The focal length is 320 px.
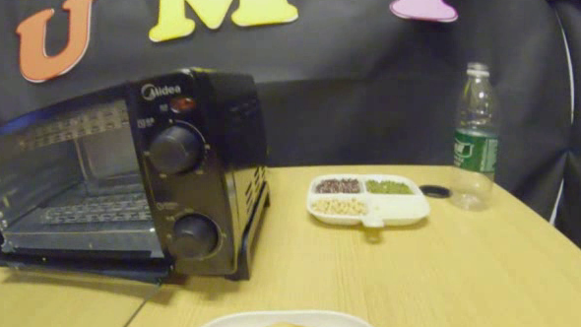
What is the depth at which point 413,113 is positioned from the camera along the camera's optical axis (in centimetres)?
68.4

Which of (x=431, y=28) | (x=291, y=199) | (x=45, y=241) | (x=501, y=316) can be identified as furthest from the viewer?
(x=431, y=28)

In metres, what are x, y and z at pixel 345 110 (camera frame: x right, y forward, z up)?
(0.121, 0.689, 0.138)

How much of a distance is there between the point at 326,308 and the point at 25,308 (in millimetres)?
327

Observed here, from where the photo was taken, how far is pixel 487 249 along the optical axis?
0.930ft

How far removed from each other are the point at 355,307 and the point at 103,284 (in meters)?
0.258

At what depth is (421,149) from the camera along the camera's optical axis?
2.302 feet

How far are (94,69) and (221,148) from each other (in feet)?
2.263

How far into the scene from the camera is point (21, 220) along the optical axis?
0.287 metres

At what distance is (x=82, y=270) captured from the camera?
0.855 feet

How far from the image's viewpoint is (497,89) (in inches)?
25.39

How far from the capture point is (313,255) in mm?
304

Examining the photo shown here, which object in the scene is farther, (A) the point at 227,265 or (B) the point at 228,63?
(B) the point at 228,63

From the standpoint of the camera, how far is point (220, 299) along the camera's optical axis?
24.0 cm

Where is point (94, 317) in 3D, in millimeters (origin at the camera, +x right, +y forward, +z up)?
(-183, 210, -148)

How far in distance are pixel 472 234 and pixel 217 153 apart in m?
0.301

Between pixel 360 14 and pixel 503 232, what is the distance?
589 millimetres

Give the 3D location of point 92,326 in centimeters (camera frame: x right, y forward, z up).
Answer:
(-17.9, 19.8, -15.2)

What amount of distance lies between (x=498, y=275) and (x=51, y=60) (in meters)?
1.072

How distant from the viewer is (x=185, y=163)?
0.701 ft

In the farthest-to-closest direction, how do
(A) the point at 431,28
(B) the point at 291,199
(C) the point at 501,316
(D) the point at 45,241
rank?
(A) the point at 431,28
(B) the point at 291,199
(D) the point at 45,241
(C) the point at 501,316

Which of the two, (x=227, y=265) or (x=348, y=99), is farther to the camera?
(x=348, y=99)

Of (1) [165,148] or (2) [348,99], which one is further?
(2) [348,99]
